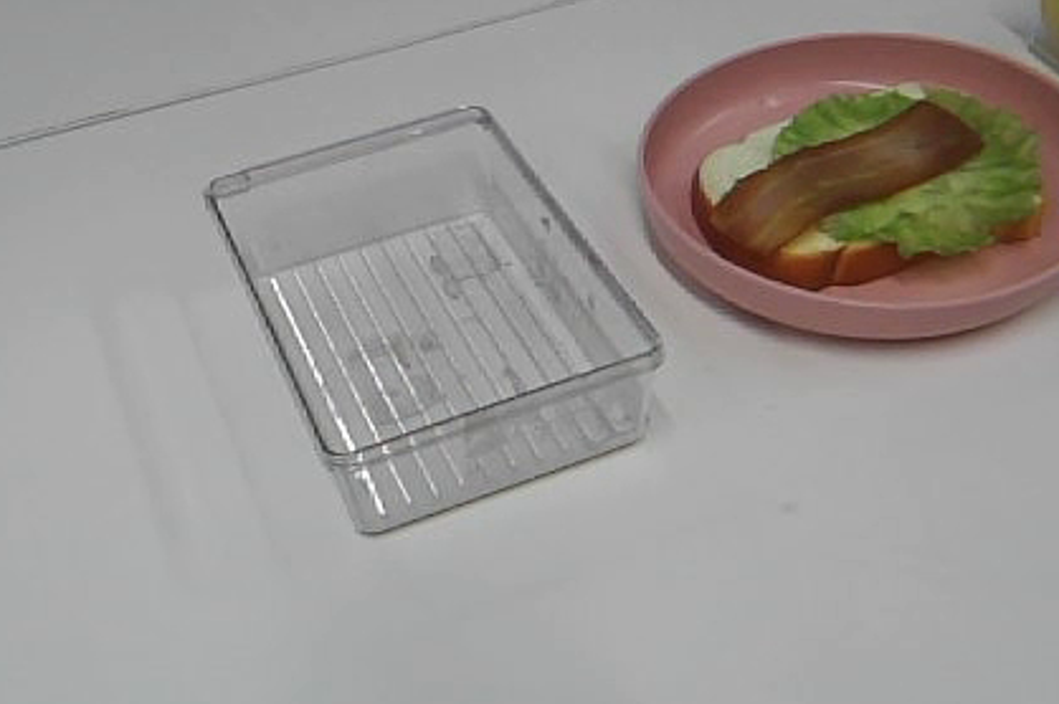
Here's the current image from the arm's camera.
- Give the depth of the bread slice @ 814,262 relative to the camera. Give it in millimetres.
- 533 mm
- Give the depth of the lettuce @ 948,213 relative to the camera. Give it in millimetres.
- 539 mm
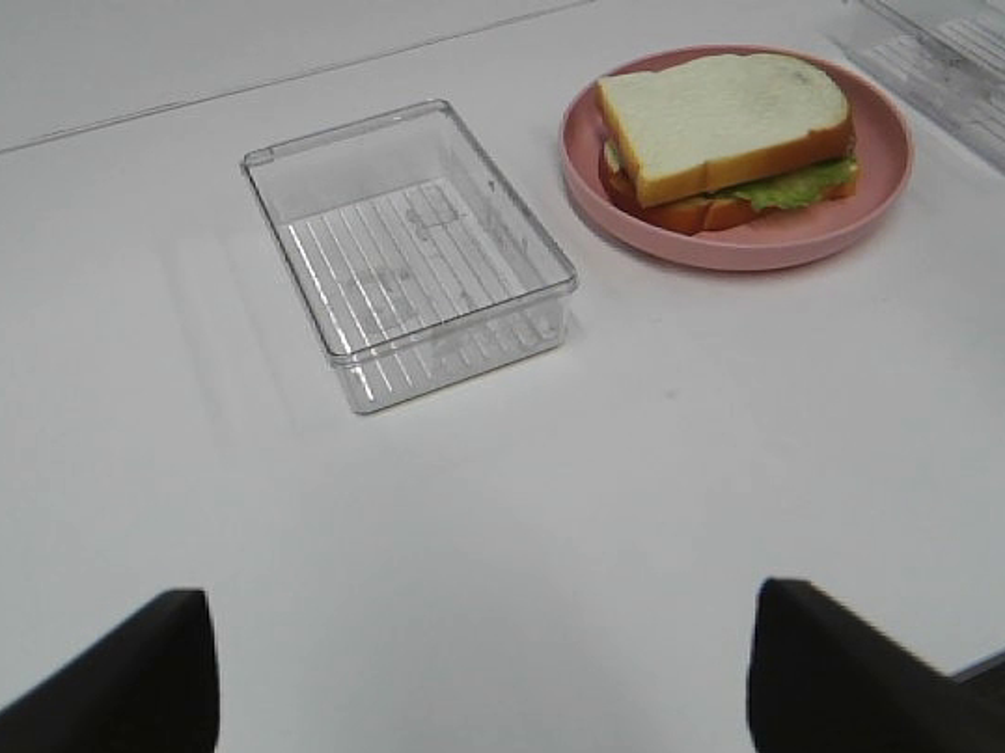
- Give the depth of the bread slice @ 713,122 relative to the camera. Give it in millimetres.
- 532 mm
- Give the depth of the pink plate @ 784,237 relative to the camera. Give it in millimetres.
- 533 mm
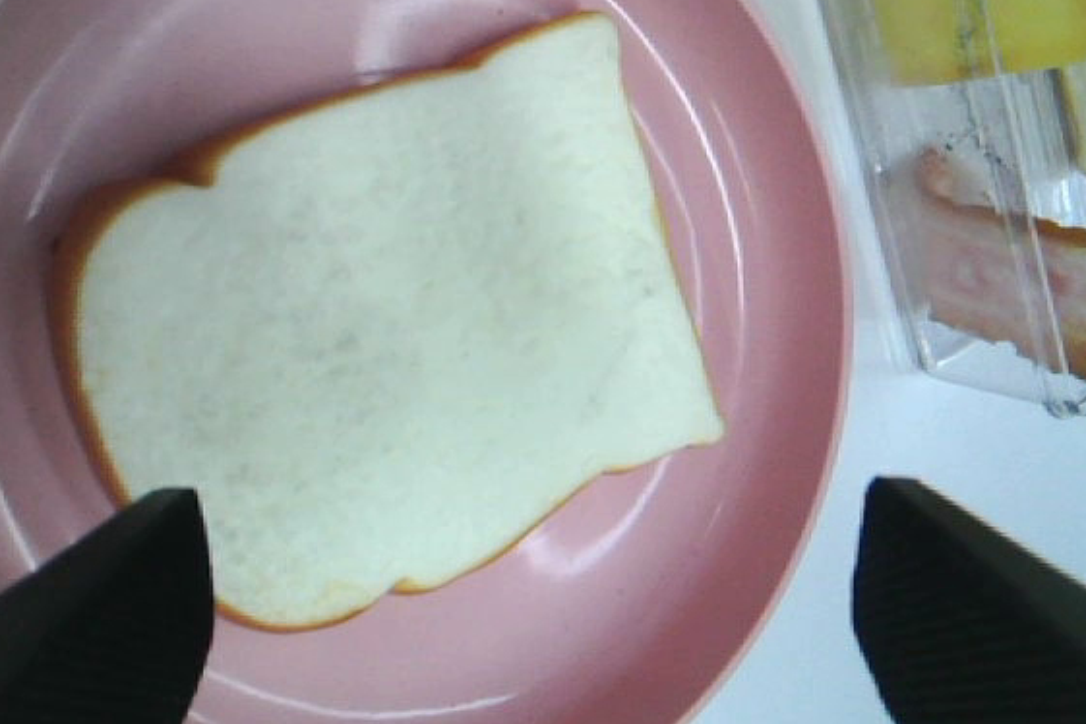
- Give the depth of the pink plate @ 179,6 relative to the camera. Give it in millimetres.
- 181 mm
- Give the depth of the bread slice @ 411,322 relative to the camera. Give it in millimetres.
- 189 mm
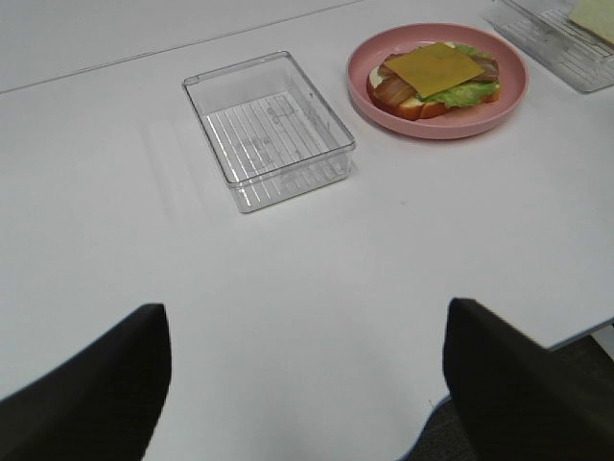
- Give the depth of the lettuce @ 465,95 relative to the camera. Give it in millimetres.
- 535 mm
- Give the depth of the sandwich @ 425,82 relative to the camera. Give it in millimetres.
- 541 mm
